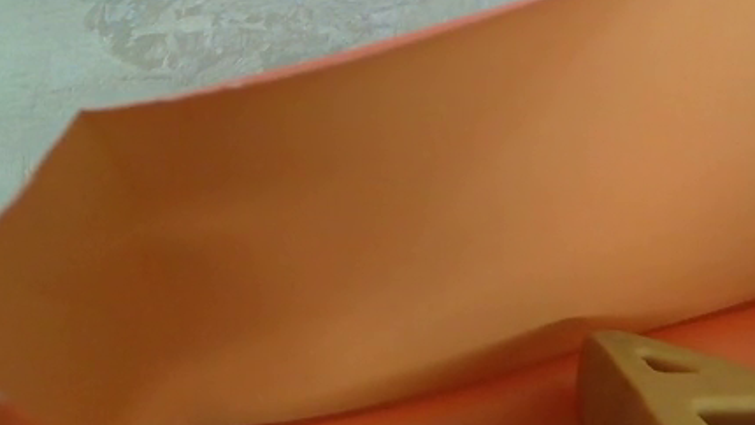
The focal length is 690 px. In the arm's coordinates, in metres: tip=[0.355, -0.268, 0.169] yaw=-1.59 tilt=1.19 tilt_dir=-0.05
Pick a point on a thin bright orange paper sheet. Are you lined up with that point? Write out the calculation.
Thin bright orange paper sheet: pixel (287, 306)
Going straight down, the gripper lands at: (388, 366)
Offset right in the picture ≈ -0.013 m
Offset up in the picture ≈ -0.003 m
Picture right, in the arm's axes = (cos(yaw), sin(yaw)) = (cos(-1.59), sin(-1.59)) = (-0.019, -1.000)
Picture up, in the arm's axes = (-sin(yaw), cos(yaw)) = (1.000, -0.019)
Move = offset right × picture right + offset up × picture up = -0.013 × (-0.019, -1.000) + (-0.003) × (1.000, -0.019) = (-0.003, 0.013) m
Goal = tip + move = (0.355, -0.268) + (-0.003, 0.013) = (0.352, -0.255) m
Length of the move = √((-0.003)² + 0.013²) = 0.013 m
Lined up (within 0.02 m)? 0.013 < 0.02, so yes
